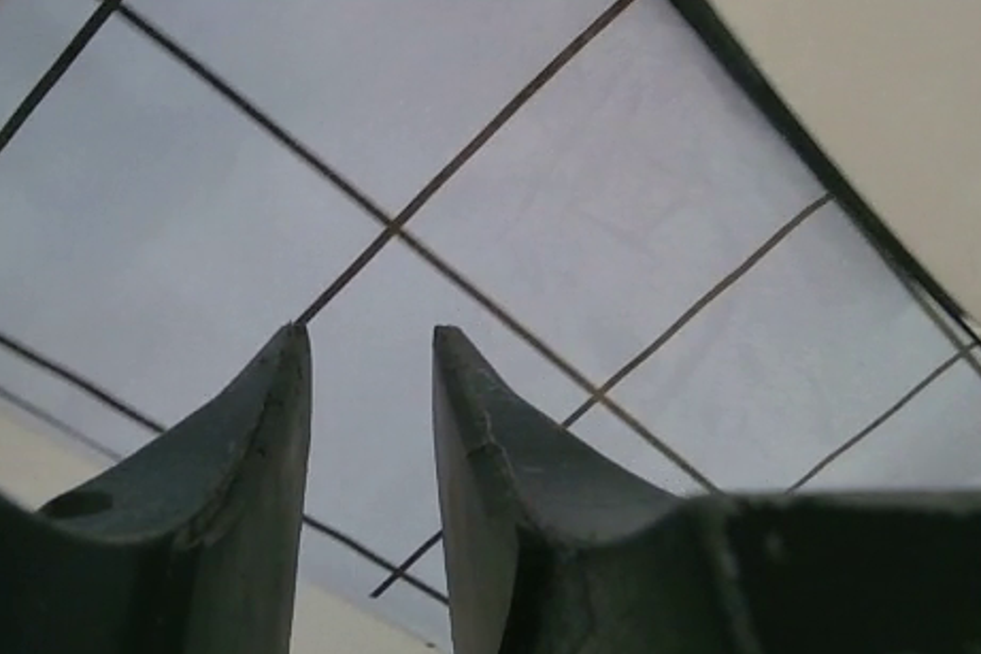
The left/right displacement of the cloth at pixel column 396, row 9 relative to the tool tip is 0.006 meters to the right.
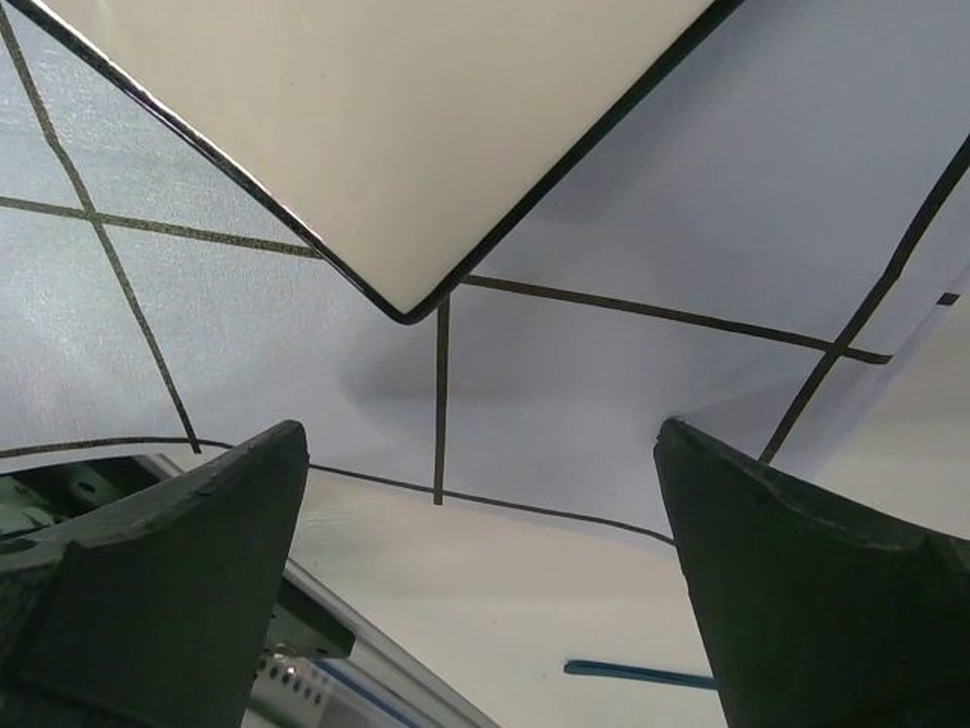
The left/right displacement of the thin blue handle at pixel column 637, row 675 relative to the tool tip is 0.068 meters to the right.
